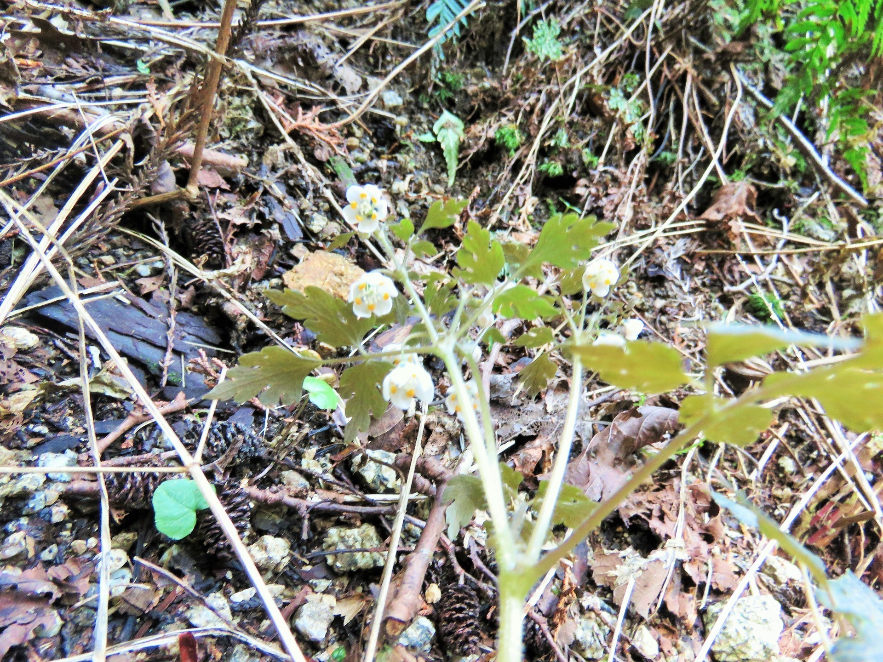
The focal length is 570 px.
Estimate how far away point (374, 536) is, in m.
0.172
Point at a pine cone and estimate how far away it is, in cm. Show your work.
Pixel: (236, 516)
Edges: (212, 554), (239, 487)
Apparent size = sqrt((239 - 212)**2 + (554 - 487)**2) = 72 px
True size ~ 2.0 cm
Distance = focal length * true size / apparent size = 570 * 2.0 / 72 = 15.8 cm
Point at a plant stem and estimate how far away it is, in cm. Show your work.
Pixel: (559, 464)
Edges: (534, 562), (578, 356)
Apparent size = sqrt((578 - 534)**2 + (562 - 356)**2) = 211 px
True size ~ 4.8 cm
Distance = focal length * true size / apparent size = 570 * 4.8 / 211 = 13.0 cm
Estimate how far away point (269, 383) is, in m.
0.149
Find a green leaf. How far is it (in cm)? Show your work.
Pixel: (761, 341)
Edges: (708, 342), (857, 341)
Apparent size = sqrt((857 - 708)**2 + (342 - 341)**2) = 149 px
True size ~ 2.5 cm
Distance = focal length * true size / apparent size = 570 * 2.5 / 149 = 9.6 cm
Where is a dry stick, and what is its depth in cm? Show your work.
Pixel: (804, 144)
Edges: (736, 70), (863, 206)
Apparent size = sqrt((863 - 736)**2 + (206 - 70)**2) = 186 px
True size ~ 11.8 cm
Distance = focal length * true size / apparent size = 570 * 11.8 / 186 = 36.2 cm
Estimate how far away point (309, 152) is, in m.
0.271
